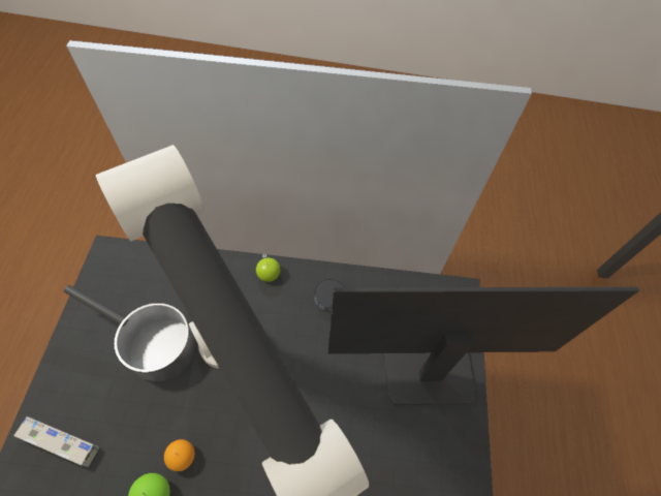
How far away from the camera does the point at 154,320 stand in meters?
1.221

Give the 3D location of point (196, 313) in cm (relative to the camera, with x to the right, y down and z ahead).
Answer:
(-16.3, 8.0, 56.5)

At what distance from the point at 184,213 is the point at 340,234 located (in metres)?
1.180

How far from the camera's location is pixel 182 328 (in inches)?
48.07

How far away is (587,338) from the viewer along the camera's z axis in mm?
2214

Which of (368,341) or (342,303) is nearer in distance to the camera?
(342,303)

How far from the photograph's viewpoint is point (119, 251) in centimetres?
133.7

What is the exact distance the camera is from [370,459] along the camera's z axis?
1077 millimetres

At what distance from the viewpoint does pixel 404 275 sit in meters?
1.330

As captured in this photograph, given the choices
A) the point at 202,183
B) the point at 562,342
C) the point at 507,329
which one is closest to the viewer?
the point at 507,329

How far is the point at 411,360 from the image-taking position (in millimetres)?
1192

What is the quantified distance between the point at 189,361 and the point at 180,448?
0.219 m

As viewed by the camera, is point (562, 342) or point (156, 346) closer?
point (562, 342)

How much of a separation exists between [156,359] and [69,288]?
0.271 meters

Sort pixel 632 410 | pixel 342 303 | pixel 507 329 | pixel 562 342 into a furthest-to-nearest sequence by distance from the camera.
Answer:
pixel 632 410 > pixel 562 342 > pixel 507 329 > pixel 342 303

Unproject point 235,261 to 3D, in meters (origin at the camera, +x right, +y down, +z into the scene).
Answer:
(-0.271, 0.040, 1.333)

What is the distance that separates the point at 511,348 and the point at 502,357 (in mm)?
1206

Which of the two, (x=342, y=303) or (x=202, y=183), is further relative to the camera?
(x=202, y=183)

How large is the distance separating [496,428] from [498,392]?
15.7cm

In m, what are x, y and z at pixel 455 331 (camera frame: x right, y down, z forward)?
(0.255, 0.169, 0.942)

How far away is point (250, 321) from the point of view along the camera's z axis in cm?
57.4

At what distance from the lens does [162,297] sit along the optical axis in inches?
49.96

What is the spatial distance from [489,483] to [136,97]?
51.87 inches
